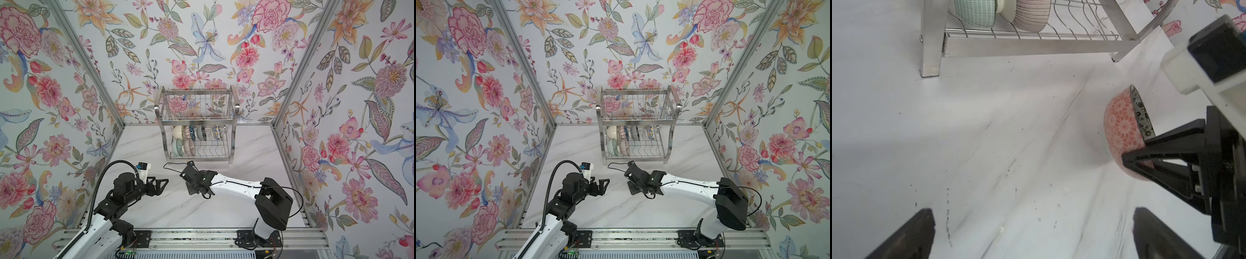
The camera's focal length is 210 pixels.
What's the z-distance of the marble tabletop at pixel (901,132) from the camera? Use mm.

214

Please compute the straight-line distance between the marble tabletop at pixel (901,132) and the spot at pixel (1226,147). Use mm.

294

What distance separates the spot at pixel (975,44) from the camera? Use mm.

218

